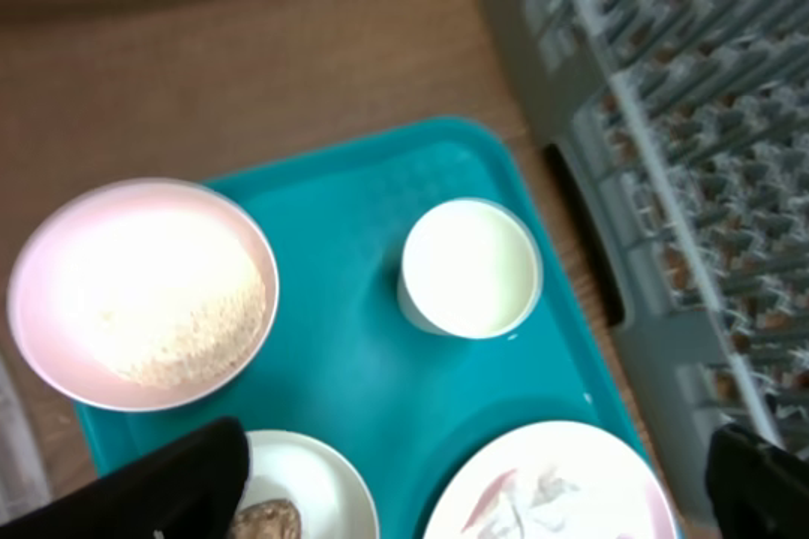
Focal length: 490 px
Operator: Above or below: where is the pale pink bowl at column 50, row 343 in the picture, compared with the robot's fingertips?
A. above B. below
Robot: A
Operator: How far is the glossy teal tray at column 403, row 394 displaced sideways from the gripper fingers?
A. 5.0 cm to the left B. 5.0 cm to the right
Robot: A
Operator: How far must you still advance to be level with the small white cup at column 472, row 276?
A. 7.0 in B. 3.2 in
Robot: A
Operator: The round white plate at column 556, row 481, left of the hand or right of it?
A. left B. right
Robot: B
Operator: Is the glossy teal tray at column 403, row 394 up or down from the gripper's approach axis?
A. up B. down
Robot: B
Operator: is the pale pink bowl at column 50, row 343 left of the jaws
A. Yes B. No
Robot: A
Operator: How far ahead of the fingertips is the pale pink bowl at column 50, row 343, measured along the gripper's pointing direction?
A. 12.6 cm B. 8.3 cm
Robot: A
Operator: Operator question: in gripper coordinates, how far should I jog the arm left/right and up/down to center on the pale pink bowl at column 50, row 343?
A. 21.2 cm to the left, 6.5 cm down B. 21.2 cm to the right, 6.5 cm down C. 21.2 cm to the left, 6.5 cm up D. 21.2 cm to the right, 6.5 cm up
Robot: A
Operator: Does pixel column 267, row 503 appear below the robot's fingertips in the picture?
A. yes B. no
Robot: A
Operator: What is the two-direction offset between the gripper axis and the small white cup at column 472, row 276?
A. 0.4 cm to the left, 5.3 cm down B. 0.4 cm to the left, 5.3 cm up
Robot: A
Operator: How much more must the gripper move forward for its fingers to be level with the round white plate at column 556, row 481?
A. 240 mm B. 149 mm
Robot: B
